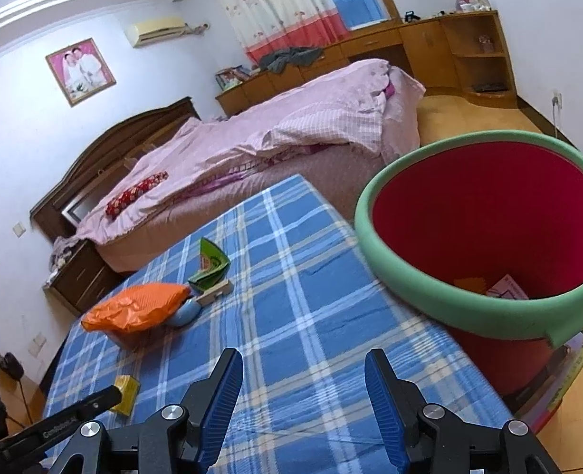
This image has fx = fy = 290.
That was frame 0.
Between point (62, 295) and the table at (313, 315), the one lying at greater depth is point (62, 295).
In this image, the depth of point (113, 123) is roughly 218 cm.
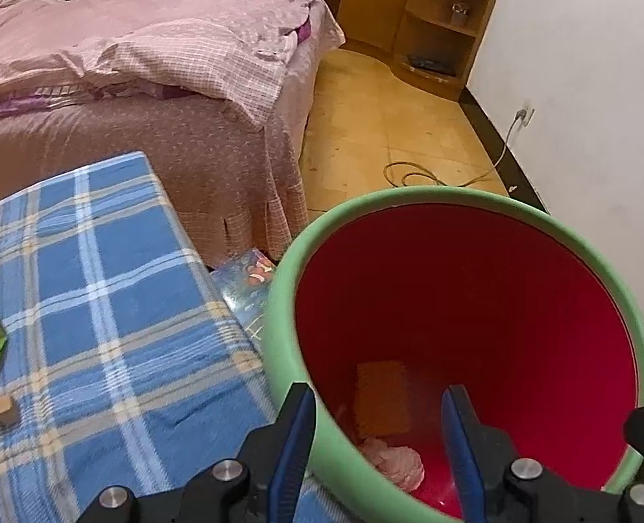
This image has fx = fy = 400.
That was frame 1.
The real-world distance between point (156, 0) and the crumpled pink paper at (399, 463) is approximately 171 cm.
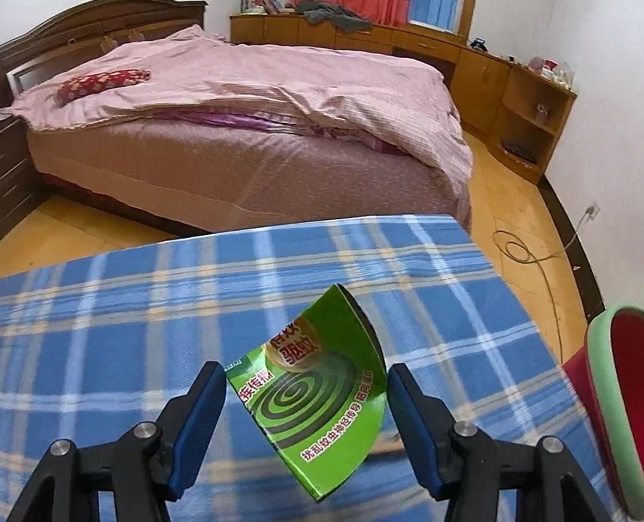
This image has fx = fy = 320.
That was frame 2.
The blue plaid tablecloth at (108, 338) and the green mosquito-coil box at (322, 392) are 17 cm apart.
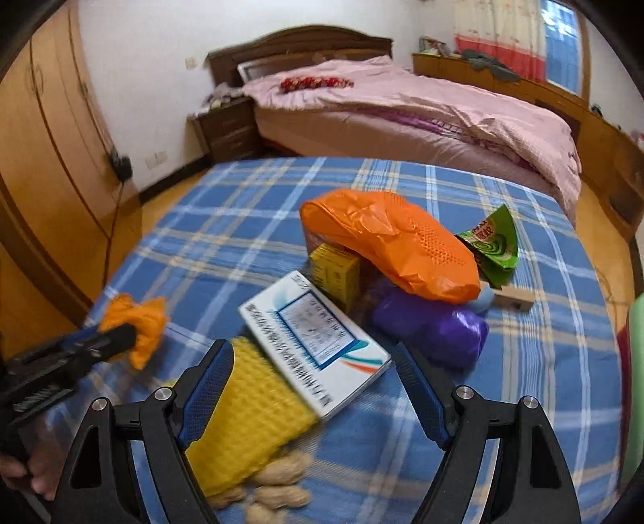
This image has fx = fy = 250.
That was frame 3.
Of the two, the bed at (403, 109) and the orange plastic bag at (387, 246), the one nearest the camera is the orange plastic bag.
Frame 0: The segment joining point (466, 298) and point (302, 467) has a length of 13 cm.
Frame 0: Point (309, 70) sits 278 cm from the camera.
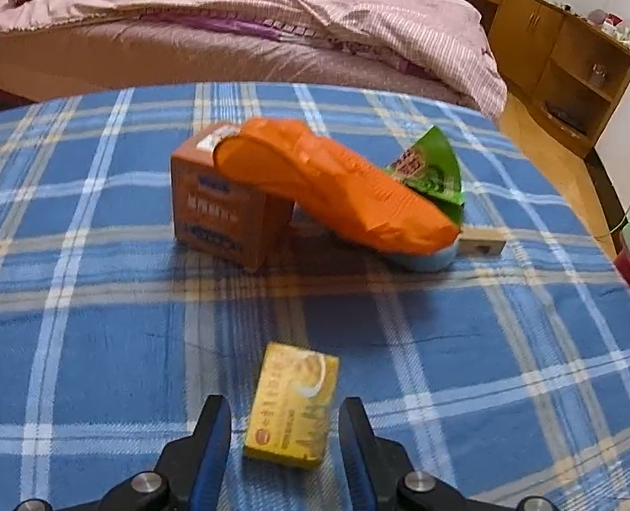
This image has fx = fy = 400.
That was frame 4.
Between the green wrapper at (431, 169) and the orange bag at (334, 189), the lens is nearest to the orange bag.
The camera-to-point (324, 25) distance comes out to 73 cm.
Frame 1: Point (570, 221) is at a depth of 104 cm.
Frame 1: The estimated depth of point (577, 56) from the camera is 101 cm.
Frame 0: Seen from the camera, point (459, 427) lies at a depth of 6 cm.
